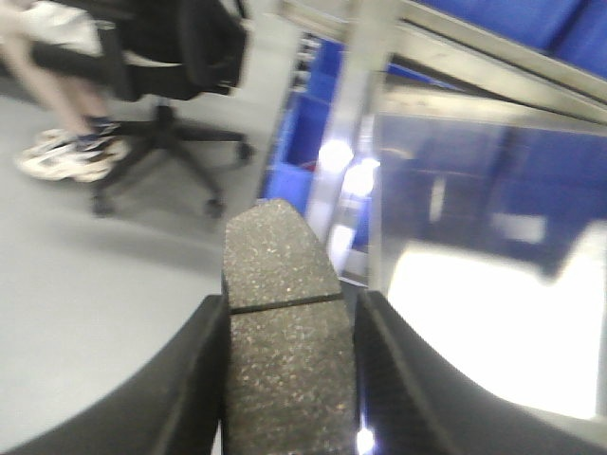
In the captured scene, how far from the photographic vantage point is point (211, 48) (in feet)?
4.108

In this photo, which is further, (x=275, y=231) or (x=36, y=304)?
(x=36, y=304)

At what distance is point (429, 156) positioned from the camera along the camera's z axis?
2.091 ft

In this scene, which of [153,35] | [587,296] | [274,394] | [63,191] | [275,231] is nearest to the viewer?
[274,394]

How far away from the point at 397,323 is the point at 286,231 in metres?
0.062

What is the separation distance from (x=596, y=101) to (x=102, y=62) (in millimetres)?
1096

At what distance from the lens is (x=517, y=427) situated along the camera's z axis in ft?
0.212

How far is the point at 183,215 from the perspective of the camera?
1599 millimetres

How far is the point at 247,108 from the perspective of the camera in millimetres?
2110

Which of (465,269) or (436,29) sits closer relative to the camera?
(465,269)

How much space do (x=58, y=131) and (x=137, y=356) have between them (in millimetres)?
911

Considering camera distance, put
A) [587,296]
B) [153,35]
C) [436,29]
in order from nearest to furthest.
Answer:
[587,296] → [436,29] → [153,35]

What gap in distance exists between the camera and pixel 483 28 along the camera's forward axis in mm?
790

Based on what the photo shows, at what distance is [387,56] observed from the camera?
76.6 cm

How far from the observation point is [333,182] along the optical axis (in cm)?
84.3

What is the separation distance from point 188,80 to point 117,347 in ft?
2.384

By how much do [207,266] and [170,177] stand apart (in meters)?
0.431

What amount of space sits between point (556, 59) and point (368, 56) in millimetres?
318

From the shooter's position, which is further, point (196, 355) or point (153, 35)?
point (153, 35)

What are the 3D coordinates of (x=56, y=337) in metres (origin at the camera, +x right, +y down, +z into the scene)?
(-0.594, 0.331, 1.187)

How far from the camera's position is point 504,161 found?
657 mm

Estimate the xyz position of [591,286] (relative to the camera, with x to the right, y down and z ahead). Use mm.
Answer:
(311, 83, 490)

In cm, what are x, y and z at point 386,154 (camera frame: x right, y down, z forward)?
(12.4, -6.8, 61.4)
